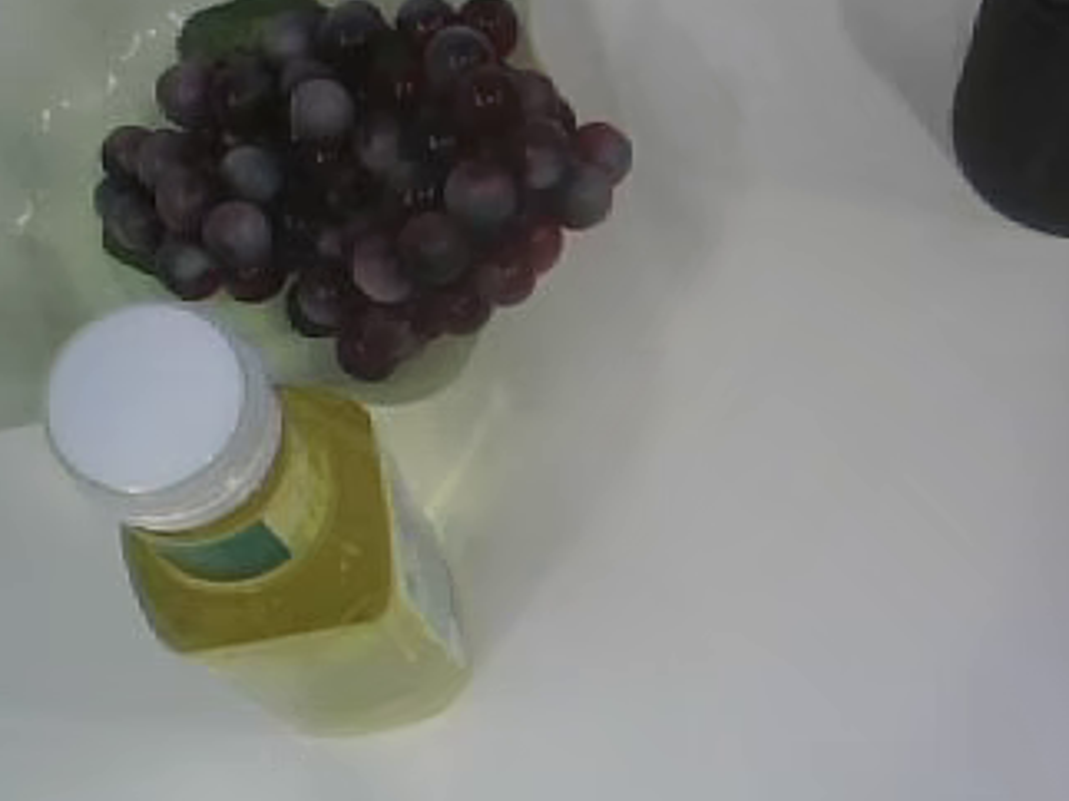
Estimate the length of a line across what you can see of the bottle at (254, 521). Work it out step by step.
Actual size ≈ 6.1 cm
Edges: (137, 587), (377, 454)
Size in pixels = sqrt((377 - 137)^2 + (587 - 454)^2) = 274 px
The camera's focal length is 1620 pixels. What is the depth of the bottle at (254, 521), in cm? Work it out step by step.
Depth = focal length * actual size / size in pixels = 1620 * 6.1 / 274 = 36.1 cm
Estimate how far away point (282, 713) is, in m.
0.459
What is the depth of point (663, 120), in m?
0.536
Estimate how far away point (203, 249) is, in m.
0.468
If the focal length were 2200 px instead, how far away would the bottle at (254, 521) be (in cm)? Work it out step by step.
Depth = focal length * actual size / size in pixels = 2200 * 6.1 / 274 = 49.0 cm
